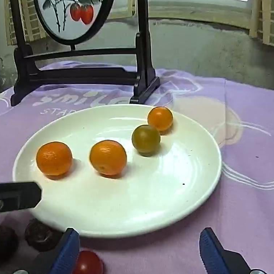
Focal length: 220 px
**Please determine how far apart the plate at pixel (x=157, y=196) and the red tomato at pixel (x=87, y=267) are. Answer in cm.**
Approx. 11.2 cm.

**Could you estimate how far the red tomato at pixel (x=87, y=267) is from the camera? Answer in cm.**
Approx. 15.5 cm.

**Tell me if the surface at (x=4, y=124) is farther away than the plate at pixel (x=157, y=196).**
Yes.

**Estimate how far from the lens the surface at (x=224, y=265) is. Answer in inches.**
Approx. 3.0 in.

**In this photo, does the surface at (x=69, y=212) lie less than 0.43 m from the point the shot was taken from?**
Yes.

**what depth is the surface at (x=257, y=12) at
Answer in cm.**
Approx. 67.1 cm.

